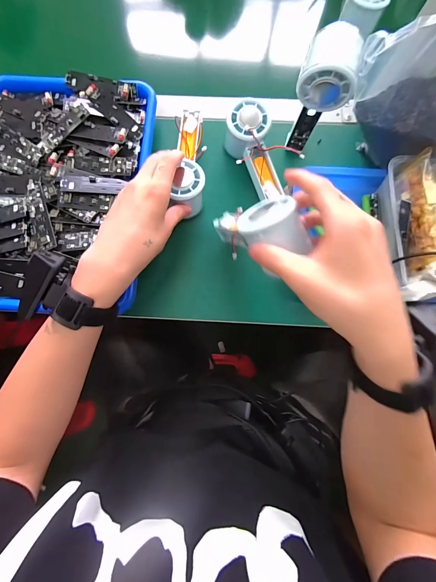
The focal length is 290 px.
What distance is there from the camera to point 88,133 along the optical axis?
0.361 meters

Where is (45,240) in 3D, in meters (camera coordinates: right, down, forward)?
(-0.212, -0.064, 0.337)

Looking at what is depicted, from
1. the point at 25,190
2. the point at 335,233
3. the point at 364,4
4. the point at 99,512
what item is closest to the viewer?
the point at 335,233

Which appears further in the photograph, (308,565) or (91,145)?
(91,145)

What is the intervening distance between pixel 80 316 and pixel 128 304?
80mm

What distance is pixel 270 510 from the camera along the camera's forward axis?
1.048 ft

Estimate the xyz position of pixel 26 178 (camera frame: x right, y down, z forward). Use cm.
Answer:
(-25.5, -15.1, 35.6)

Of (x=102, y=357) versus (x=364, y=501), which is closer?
(x=364, y=501)

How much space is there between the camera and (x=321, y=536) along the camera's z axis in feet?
1.048

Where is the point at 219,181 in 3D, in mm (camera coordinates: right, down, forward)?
(1, -167, 421)

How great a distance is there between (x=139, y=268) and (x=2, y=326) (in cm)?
56.2

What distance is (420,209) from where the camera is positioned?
12.77 inches

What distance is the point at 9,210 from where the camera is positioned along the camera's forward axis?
1.147ft

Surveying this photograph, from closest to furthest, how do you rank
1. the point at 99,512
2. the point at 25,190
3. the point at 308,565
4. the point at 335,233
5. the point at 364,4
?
the point at 335,233, the point at 308,565, the point at 99,512, the point at 25,190, the point at 364,4

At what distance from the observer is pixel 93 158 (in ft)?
1.181

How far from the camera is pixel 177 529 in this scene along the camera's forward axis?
319 mm

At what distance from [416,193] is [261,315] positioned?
8.81 inches

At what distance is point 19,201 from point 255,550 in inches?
18.26

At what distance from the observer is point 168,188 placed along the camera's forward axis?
298 mm

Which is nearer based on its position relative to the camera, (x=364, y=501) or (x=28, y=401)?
(x=28, y=401)

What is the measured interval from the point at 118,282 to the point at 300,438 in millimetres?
330

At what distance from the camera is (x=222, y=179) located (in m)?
0.419

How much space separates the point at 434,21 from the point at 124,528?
559 millimetres
